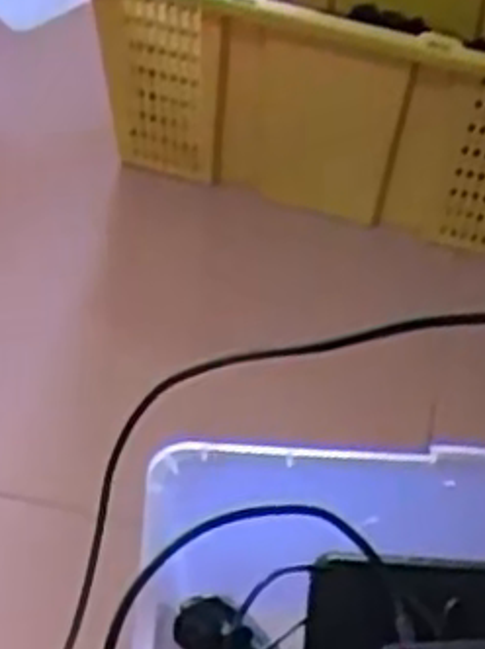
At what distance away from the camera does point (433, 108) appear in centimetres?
108.6

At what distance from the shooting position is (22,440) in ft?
5.005

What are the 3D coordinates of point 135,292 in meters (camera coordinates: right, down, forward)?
(-0.125, -0.037, 1.416)

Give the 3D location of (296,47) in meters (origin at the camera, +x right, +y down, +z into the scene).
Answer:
(0.049, -0.248, 1.104)

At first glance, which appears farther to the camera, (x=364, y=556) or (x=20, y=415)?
(x=20, y=415)

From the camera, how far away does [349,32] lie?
3.418 ft

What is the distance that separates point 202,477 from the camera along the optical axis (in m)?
0.632

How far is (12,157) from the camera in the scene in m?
1.335

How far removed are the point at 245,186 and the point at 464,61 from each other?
32.7 centimetres

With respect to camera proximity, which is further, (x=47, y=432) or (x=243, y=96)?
(x=47, y=432)

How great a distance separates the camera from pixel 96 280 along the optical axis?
1.423m

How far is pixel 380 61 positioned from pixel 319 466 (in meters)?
0.509

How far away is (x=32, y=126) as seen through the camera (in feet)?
4.348

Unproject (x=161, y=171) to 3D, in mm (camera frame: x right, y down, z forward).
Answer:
(-85, -161, 1282)

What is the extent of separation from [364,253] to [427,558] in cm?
63.5

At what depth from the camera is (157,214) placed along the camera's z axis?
133.6 cm

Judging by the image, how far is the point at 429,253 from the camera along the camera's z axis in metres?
1.234

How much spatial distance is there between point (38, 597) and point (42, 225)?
578 mm

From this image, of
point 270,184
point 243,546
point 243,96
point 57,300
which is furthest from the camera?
point 57,300

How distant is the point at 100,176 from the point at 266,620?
2.528 feet

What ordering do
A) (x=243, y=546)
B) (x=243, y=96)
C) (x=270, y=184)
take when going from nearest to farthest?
(x=243, y=546) → (x=243, y=96) → (x=270, y=184)

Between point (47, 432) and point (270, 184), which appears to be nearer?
point (270, 184)

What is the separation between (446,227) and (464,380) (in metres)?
0.185
